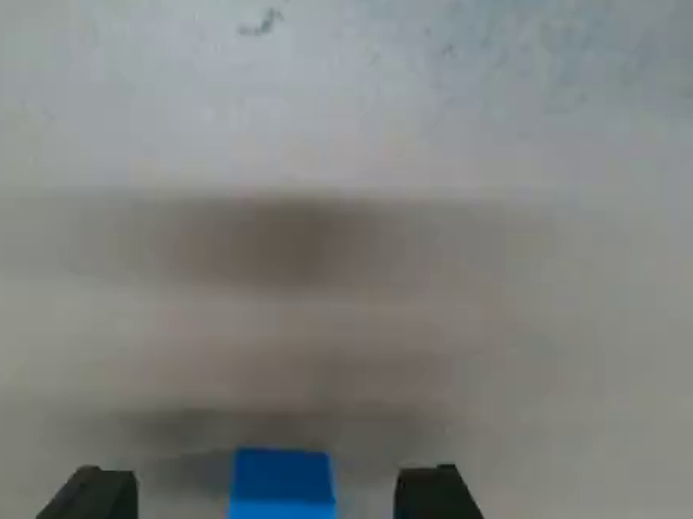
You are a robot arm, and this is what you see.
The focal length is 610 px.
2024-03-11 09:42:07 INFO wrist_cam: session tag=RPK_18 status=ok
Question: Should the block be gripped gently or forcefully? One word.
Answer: Gently

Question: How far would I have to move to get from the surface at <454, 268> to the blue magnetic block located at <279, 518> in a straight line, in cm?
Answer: 10cm

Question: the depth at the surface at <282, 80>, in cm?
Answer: 20cm

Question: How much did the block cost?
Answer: Can't tell from the photo.

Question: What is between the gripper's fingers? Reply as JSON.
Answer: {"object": "blue block", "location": "between the fingers"}

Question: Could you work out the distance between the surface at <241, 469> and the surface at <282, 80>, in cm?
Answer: 13cm

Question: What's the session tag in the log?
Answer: RPK_18

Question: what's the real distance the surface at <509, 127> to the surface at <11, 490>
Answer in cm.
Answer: 22cm

